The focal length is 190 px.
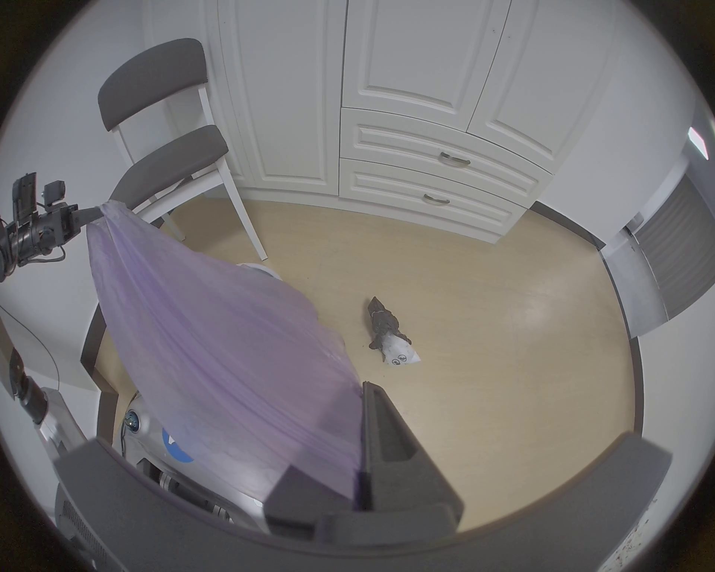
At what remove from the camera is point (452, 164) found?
22.11 inches

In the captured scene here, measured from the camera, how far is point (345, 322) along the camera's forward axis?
60.9 centimetres

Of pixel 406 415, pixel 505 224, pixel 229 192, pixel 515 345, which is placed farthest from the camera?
pixel 505 224

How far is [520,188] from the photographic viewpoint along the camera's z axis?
552mm

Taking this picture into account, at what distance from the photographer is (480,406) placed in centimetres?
50.2

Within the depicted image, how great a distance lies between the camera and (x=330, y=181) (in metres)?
0.72

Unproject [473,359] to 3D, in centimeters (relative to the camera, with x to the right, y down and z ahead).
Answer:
(39.6, 24.8, 57.8)

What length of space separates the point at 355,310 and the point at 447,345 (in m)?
0.33

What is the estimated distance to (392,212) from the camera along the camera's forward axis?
0.82m

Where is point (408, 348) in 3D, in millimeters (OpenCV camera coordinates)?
(141, 170, 513)

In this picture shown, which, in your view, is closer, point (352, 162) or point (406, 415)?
point (406, 415)

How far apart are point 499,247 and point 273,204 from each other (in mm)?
1155

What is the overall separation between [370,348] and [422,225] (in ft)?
1.99

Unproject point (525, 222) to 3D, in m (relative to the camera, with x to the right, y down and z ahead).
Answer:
(1.121, -0.428, 1.004)

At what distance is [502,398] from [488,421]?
10.0 cm

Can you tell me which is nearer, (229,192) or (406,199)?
(229,192)

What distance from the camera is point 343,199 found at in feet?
2.63

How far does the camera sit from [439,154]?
0.54 m

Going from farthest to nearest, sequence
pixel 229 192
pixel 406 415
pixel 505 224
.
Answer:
pixel 505 224, pixel 406 415, pixel 229 192

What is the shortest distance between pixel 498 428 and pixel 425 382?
0.33 metres

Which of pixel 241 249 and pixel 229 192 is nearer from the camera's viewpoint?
pixel 229 192

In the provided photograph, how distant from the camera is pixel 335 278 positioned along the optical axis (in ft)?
2.25

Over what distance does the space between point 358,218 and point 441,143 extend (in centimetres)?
45.7
